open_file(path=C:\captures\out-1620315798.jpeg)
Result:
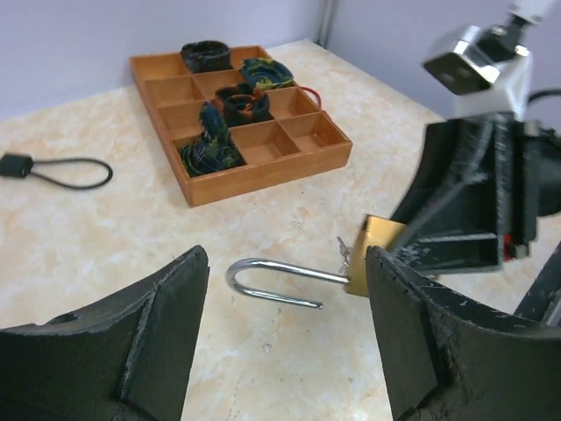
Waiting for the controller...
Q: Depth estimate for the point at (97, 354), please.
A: It's 6.4 cm away.
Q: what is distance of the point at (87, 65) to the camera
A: 57.4 cm.
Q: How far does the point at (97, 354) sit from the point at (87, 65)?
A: Straight line: 65.3 cm.
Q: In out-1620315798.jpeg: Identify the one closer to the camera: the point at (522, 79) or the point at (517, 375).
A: The point at (517, 375) is closer.
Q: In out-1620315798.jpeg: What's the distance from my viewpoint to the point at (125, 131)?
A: 54.9 cm or so.
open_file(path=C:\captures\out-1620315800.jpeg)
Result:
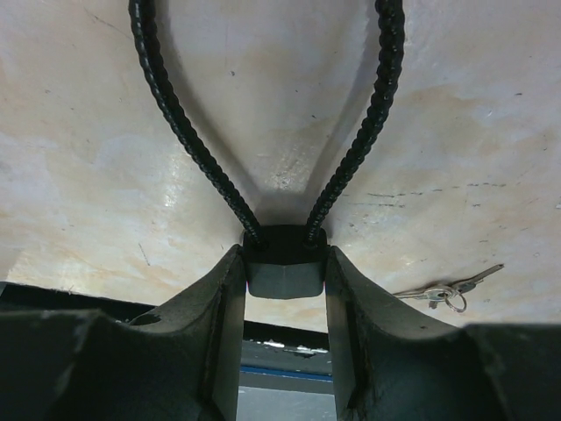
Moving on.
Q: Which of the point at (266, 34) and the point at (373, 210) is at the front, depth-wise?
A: The point at (266, 34), by the look of it.
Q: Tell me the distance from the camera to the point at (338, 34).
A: About 8.2 cm.
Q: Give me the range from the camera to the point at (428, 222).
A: Approximately 14.0 cm.
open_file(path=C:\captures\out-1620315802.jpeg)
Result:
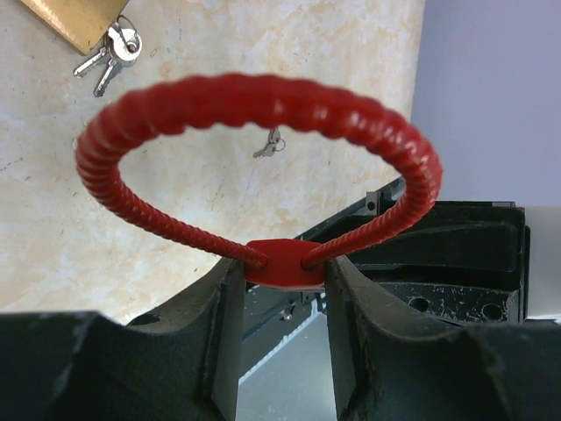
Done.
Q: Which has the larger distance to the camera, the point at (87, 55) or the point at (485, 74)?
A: The point at (485, 74) is more distant.
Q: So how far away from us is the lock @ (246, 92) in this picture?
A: About 5.4 cm.
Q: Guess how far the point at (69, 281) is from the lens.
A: The depth is 24.2 cm.
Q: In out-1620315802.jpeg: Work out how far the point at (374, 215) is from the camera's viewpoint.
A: About 22.1 cm from the camera.
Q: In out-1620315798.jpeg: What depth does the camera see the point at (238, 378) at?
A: 33.1 cm or so.
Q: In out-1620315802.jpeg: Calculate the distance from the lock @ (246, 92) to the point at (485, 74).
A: Roughly 67.9 cm.
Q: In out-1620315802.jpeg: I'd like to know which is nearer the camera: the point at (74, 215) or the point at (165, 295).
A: The point at (74, 215) is in front.
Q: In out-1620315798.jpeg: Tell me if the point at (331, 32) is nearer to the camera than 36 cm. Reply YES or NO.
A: NO
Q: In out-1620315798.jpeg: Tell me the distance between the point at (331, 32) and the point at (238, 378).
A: Best guess: 84.9 cm.
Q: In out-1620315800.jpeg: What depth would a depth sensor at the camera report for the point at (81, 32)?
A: 8.2 cm.
